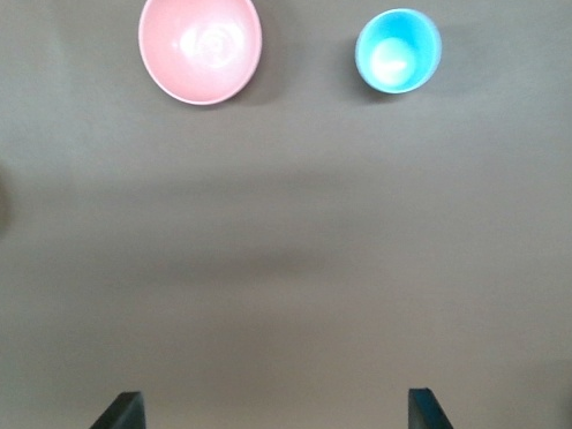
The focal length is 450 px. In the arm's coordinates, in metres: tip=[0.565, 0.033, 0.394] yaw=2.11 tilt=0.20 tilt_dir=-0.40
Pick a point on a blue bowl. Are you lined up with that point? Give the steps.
Blue bowl: at (399, 45)
Going straight down, the gripper lands at: (347, 207)
Gap right in the picture ≈ 0.056 m
Gap up in the picture ≈ 0.182 m
Picture right, in the arm's axes = (cos(yaw), sin(yaw)) = (cos(2.11), sin(2.11)) = (-0.513, 0.858)
Picture up, in the arm's axes = (-sin(yaw), cos(yaw)) = (-0.858, -0.513)
Move = gap right × picture right + gap up × picture up = 0.056 × (-0.513, 0.858) + 0.182 × (-0.858, -0.513) = (-0.185, -0.045) m
Goal = tip + move = (0.565, 0.033) + (-0.185, -0.045) = (0.380, -0.012) m
Distance to move = √((-0.185)² + (-0.045)²) = 0.190 m
Lined up (within 0.02 m)? 0.190 ≥ 0.02, so no
